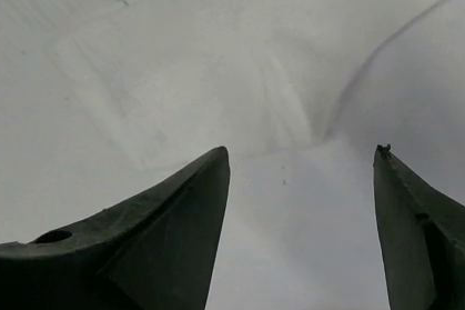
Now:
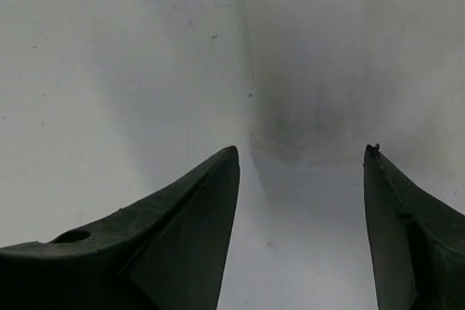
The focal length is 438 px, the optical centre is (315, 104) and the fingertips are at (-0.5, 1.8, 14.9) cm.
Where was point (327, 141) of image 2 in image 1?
[162, 149]
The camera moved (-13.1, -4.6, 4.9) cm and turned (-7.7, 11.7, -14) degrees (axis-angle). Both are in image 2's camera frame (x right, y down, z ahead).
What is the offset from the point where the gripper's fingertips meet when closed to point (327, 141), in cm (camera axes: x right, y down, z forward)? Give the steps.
Same point in image 1: (162, 149)
Lens distortion: small
With the camera's turn undone = (162, 149) rotated by (7.7, -11.7, 14) degrees = (53, 38)
Disparity in x = 53 − 327 = -274 px
Pixels from centre = 53 − 315 = -262 px
Depth = (focal length × move right − pixels from centre × move ahead) ÷ disparity = (438 × (-13.1) − (-262) × 4.9) ÷ (-274) = (-5737.8 − (-1283.8)) ÷ (-274) = -4454 ÷ (-274) = 16.3 cm
Right of the camera = (x − centre x) × depth ÷ focal length = (327 − 315) × 16.3 ÷ 438 = 0.4 cm
Down from the camera = (y − centre y) × depth ÷ focal length = (141 − 104) × 16.3 ÷ 438 = 1.4 cm
Offset = (right, down, depth) − fingertips = (0.4, 1.4, 16.3) − (-0.5, 1.8, 14.9) = (0.9, -0.4, 1.4) cm
Between the fingers? maybe
